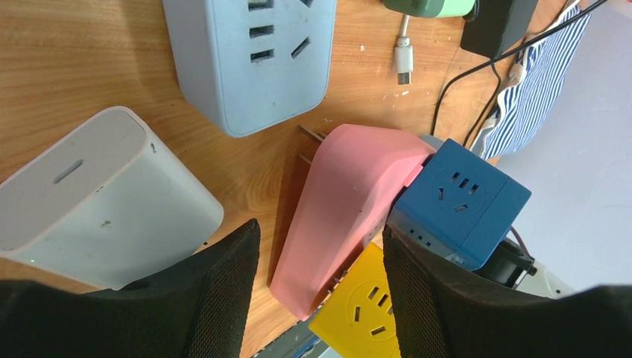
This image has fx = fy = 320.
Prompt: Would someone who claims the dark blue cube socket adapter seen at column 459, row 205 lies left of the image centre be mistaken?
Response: Yes.

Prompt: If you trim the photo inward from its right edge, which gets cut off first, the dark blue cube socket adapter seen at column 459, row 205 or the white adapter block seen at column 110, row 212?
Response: The dark blue cube socket adapter.

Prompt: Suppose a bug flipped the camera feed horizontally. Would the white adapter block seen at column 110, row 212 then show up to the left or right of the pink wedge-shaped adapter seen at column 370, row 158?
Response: Right.

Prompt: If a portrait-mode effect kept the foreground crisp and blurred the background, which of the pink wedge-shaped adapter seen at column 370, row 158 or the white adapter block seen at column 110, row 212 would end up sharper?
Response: The white adapter block.

